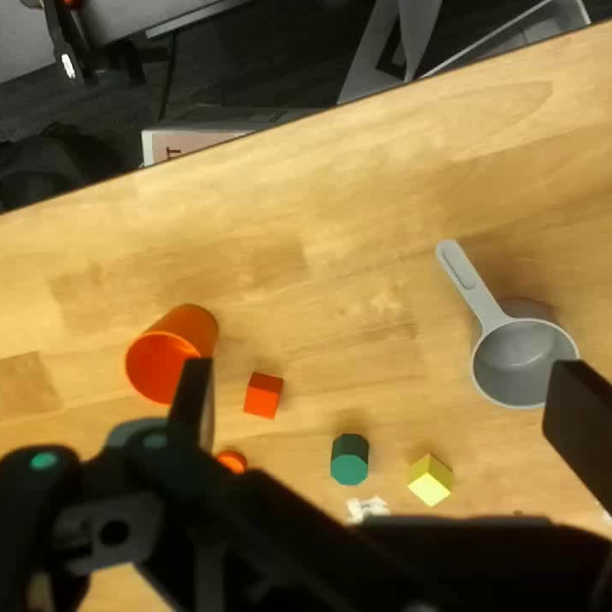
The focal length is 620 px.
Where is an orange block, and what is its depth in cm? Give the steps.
Position in the image: (266, 385)
Edges: (258, 415), (268, 374)
Span in the image = sqrt((268 - 258)^2 + (415 - 374)^2) = 42 px
Actual span ≈ 4.2 cm
Depth = focal length * actual span / span in the image = 620 * 4.2 / 42 = 62.0 cm
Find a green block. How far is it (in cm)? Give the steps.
Position in the image: (349, 457)
Edges: (349, 433), (349, 485)
Span in the image = 485 - 433 = 52 px
Actual span ≈ 5.1 cm
Depth = focal length * actual span / span in the image = 620 * 5.1 / 52 = 60.8 cm
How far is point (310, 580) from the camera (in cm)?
7.6
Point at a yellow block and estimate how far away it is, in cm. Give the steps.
Position in the image: (428, 473)
Edges: (416, 494), (445, 465)
Span in the image = sqrt((445 - 416)^2 + (494 - 465)^2) = 41 px
Actual span ≈ 4.2 cm
Depth = focal length * actual span / span in the image = 620 * 4.2 / 41 = 63.5 cm
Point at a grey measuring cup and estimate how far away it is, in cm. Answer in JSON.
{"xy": [519, 342], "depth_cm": 57.0}
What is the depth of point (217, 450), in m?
0.69
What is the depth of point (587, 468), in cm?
14.1
